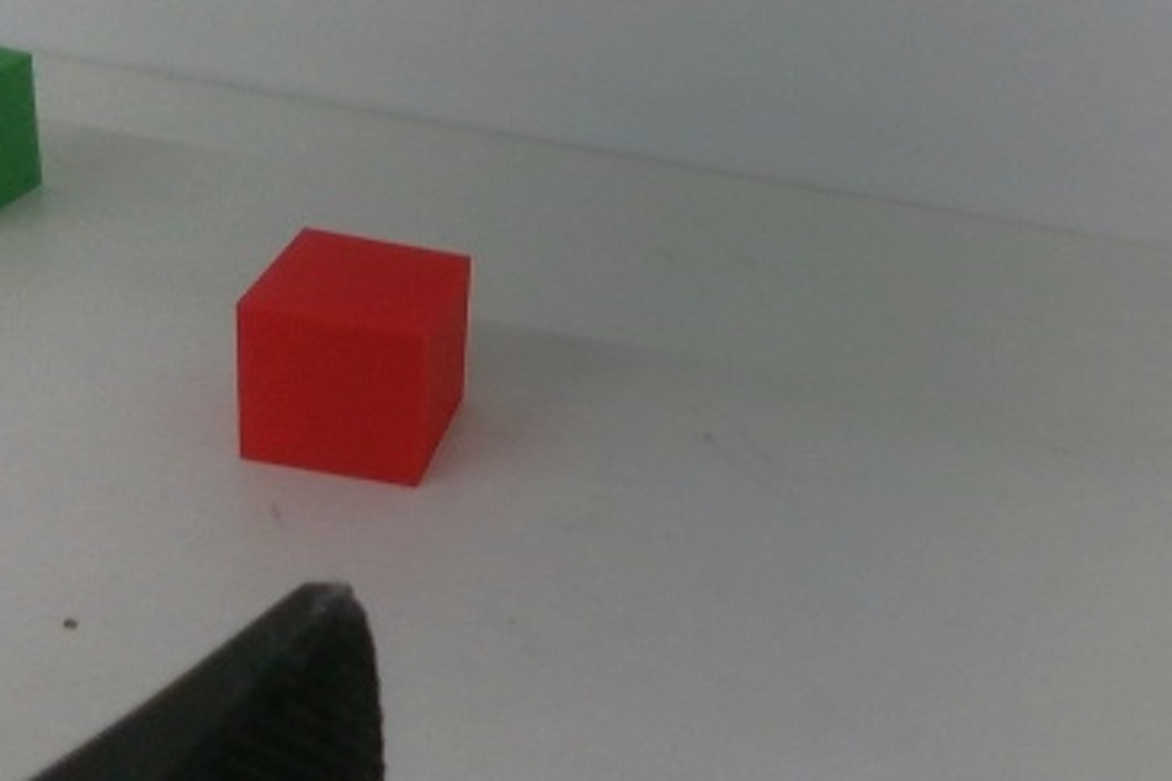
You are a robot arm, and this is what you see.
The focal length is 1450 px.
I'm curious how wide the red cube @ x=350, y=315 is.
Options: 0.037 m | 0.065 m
0.065 m
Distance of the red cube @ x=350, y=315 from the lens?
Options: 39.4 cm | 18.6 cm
39.4 cm
